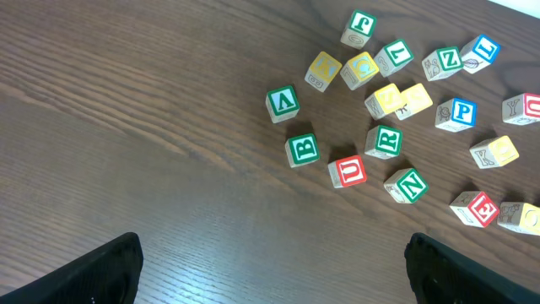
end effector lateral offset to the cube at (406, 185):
right by 15 centimetres
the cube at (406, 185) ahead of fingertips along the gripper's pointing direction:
19 centimetres
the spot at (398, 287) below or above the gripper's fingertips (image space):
below
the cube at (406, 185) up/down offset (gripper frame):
down by 10 centimetres
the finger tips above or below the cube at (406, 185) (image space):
below
